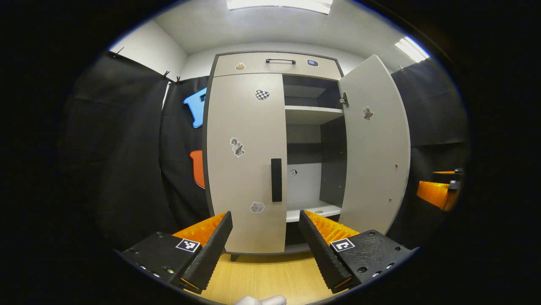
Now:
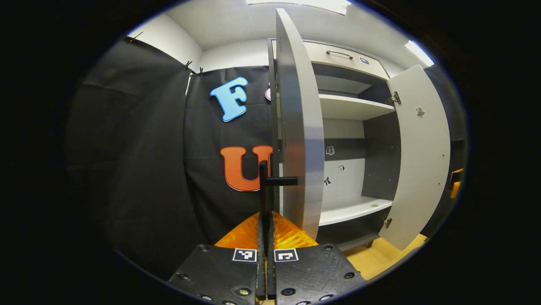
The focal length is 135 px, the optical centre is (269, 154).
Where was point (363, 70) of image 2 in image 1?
[306, 74]
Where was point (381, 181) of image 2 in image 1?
[334, 188]
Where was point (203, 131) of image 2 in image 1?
[176, 136]
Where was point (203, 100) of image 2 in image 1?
[178, 107]
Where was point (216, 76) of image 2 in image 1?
[190, 84]
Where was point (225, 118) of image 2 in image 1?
[194, 125]
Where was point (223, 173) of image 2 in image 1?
[192, 174]
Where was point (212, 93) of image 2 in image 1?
[185, 101]
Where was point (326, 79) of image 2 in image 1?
hidden
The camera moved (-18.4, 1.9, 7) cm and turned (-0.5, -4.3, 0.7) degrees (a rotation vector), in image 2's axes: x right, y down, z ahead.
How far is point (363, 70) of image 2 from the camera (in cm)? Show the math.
Match in image 1: (306, 74)
Lens distortion: too large to triangulate
Estimated depth ~ 31.2 cm
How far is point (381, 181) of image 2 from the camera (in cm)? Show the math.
Match in image 1: (334, 188)
Lens distortion: too large to triangulate
Estimated depth ~ 45.8 cm
